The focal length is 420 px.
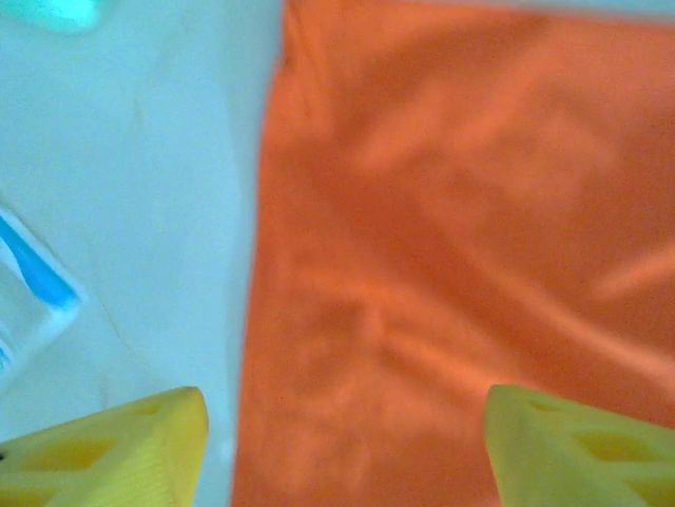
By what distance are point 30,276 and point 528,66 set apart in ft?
1.163

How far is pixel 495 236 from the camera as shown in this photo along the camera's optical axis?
0.262m

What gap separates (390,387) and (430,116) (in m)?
0.176

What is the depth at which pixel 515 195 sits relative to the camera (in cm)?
26.3

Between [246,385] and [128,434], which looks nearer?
[128,434]

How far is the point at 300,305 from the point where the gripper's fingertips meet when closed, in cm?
17.8

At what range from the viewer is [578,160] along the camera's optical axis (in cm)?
26.1

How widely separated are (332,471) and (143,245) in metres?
0.195

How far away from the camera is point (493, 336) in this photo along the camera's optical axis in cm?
26.3

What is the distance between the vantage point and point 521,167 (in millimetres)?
263

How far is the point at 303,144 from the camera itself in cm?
26.9

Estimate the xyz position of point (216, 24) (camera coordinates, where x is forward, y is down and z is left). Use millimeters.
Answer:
(271, -150, 80)

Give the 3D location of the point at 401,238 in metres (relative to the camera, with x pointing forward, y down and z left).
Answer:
(0.265, -0.009, -0.040)

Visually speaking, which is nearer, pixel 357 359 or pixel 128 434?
pixel 128 434

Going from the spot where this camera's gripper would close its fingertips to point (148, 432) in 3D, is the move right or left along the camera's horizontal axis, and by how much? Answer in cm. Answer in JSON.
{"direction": "left", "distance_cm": 3.4}

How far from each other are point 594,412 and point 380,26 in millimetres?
259

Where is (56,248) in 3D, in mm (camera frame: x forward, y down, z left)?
(279, -3, 191)

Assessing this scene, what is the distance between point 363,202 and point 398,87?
0.253 ft

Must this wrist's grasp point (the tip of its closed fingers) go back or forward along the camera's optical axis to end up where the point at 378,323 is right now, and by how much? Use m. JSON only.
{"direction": "forward", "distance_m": 0.174}

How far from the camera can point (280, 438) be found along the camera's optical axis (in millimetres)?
272

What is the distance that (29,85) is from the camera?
0.278 meters

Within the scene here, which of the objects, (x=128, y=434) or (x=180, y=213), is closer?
(x=128, y=434)

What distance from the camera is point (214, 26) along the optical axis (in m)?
0.272

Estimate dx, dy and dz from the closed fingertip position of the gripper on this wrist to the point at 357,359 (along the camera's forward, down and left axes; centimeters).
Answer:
(17.5, 3.4, -1.1)

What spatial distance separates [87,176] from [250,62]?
0.439 ft
